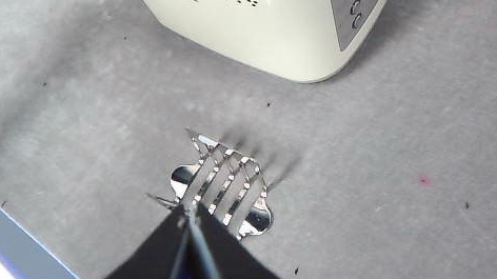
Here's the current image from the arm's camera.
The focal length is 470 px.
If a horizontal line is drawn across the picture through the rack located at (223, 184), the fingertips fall below it.
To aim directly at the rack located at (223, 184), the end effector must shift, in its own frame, down.
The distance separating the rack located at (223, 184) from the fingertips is 0.34 metres.
